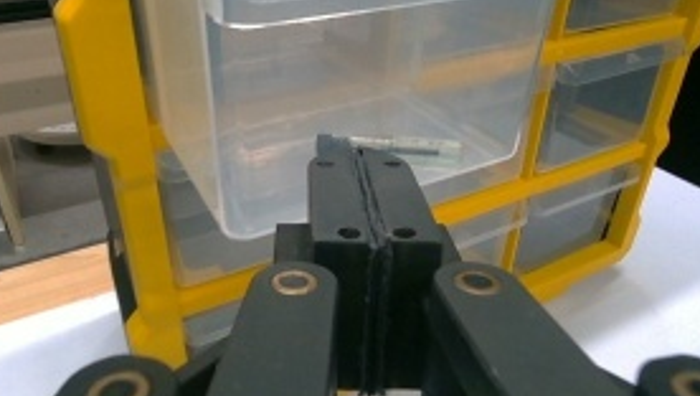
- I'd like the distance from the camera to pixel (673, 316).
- 17.9 in
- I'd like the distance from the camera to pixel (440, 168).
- 7.5 in
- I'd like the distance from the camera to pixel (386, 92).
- 6.5 in
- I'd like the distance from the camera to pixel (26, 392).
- 14.0 in
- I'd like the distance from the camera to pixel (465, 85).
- 7.1 in
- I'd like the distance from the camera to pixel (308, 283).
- 3.0 in
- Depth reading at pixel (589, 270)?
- 18.5 in
